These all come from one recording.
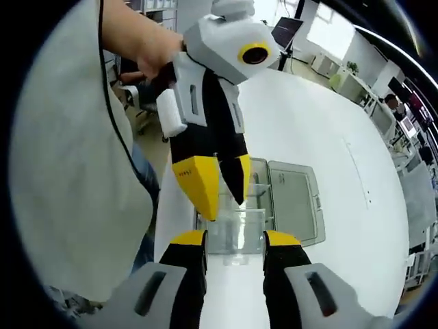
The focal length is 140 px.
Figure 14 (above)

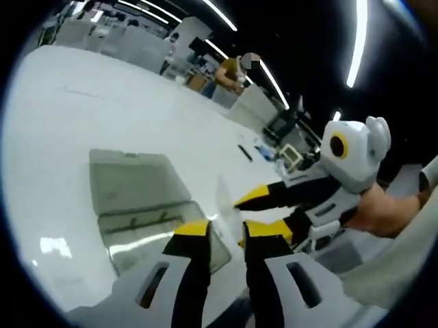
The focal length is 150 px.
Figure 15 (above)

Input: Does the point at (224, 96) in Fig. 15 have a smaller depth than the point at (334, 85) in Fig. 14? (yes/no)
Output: yes
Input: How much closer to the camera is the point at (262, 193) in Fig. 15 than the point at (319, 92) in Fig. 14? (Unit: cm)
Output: 43.4 centimeters
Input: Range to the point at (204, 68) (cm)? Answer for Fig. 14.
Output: roughly 10.2 centimeters
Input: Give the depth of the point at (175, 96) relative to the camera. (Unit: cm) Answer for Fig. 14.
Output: roughly 8.0 centimeters
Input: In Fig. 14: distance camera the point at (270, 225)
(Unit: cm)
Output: roughly 21.1 centimeters
